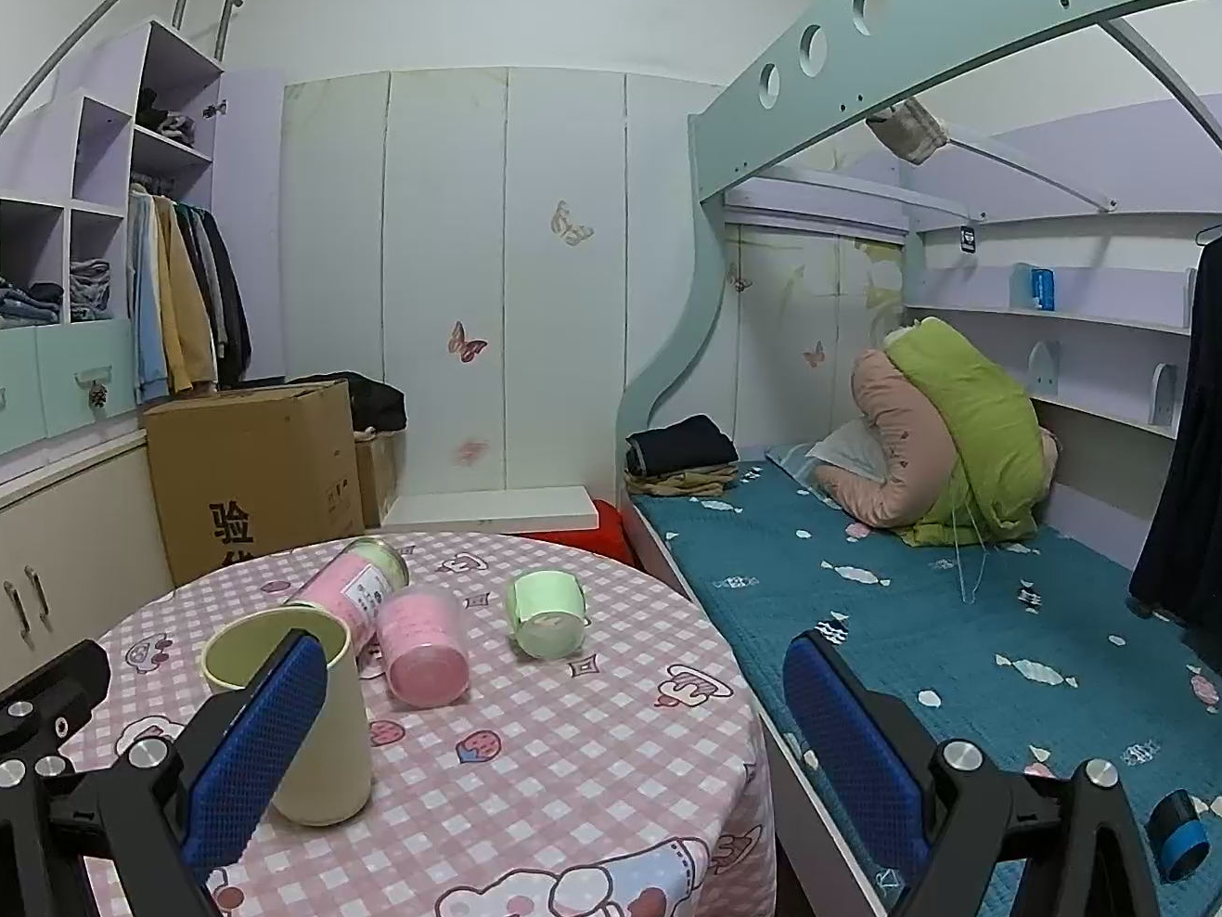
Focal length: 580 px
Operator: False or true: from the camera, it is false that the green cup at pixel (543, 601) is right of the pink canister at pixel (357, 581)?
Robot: false
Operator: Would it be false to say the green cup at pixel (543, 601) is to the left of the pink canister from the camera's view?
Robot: yes
